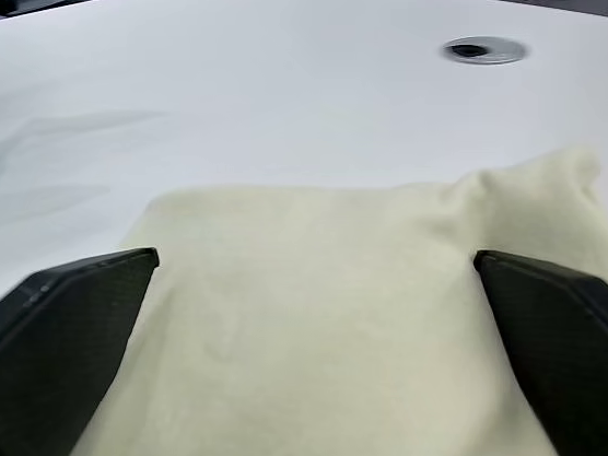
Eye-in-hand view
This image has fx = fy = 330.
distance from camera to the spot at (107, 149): 8.8 inches.
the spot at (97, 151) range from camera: 8.8 inches.
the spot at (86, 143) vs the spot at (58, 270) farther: The spot at (86, 143).
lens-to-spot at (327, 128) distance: 8.5 inches.
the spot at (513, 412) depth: 2.9 inches.
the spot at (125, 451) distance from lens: 3.3 inches.
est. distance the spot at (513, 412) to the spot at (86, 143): 10.6 inches.
